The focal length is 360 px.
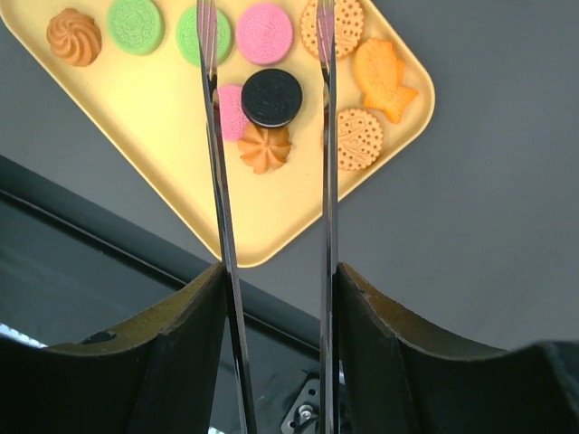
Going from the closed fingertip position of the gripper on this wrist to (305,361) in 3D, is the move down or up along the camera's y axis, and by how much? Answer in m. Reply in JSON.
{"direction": "down", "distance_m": 0.111}

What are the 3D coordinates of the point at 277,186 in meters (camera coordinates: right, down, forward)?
(-0.010, -0.028, 0.298)

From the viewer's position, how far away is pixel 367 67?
10.04 inches

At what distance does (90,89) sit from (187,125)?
0.088 metres

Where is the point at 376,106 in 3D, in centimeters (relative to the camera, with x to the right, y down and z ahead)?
(6.5, -8.5, 26.4)

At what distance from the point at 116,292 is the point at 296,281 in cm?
17.1

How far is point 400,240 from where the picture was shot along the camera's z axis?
0.986ft

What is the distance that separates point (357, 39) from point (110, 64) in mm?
199

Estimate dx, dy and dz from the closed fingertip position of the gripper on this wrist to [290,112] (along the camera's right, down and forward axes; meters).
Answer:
(0.005, -0.100, 0.114)

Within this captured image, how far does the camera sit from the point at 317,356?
0.331 metres

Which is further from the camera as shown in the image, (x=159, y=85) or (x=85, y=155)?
(x=85, y=155)

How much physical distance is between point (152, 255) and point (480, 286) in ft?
0.971

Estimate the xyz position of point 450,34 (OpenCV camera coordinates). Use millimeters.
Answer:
(121, -139, 264)

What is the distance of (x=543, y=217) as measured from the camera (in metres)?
0.286

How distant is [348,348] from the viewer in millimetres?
112

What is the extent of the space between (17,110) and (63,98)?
46 mm

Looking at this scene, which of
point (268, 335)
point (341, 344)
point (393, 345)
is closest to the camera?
point (393, 345)

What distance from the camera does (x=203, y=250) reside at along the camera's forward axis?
0.321 metres

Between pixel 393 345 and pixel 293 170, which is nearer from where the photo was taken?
pixel 393 345

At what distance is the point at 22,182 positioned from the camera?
329 mm

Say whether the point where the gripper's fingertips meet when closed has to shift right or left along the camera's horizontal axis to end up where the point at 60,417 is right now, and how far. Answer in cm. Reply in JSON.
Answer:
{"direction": "left", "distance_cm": 2.4}

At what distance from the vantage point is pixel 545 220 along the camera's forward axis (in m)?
0.286

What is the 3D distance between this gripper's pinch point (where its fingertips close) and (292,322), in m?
0.198

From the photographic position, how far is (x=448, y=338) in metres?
0.073

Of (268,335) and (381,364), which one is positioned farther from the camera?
(268,335)

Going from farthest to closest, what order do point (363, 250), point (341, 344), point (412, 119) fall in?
point (363, 250)
point (412, 119)
point (341, 344)

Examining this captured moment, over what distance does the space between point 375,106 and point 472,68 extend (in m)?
0.081
